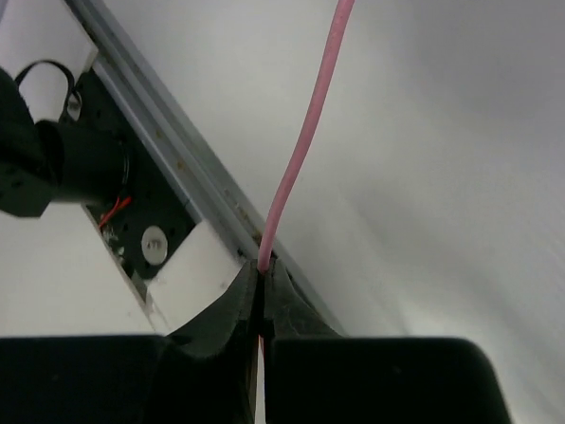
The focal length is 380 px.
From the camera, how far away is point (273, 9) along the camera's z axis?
240 mm

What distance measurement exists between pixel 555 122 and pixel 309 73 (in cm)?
12.9

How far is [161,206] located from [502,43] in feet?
0.78

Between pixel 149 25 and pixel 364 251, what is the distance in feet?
0.83

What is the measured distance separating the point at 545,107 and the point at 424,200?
6.5cm

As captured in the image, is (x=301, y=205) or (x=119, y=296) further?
(x=119, y=296)

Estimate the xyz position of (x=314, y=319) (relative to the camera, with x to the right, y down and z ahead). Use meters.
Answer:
(0.007, 0.025, 0.087)

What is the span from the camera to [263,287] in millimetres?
110

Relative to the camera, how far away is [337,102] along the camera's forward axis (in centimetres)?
21.7

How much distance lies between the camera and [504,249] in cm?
17.3

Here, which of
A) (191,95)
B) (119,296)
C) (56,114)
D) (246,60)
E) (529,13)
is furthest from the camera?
(56,114)

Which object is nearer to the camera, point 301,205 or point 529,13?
point 529,13

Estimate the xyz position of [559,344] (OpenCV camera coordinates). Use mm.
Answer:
(121, 58, 161)

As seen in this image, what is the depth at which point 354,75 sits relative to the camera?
0.695 feet

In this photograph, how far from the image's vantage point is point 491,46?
176mm

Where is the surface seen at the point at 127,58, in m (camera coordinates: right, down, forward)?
(-0.133, -0.132, 0.321)

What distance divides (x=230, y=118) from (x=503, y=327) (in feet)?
0.66

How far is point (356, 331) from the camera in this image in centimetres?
21.2

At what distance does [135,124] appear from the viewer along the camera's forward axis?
1.024ft

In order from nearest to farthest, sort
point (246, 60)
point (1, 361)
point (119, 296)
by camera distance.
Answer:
point (1, 361) → point (246, 60) → point (119, 296)

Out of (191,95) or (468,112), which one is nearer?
(468,112)

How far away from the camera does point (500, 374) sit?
0.17m

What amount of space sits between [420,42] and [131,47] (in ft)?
0.79
